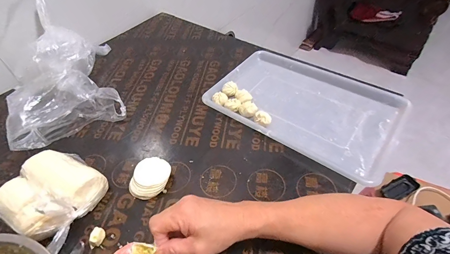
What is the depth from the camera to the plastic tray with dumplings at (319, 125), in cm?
54.5
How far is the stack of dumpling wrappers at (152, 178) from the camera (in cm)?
44.1
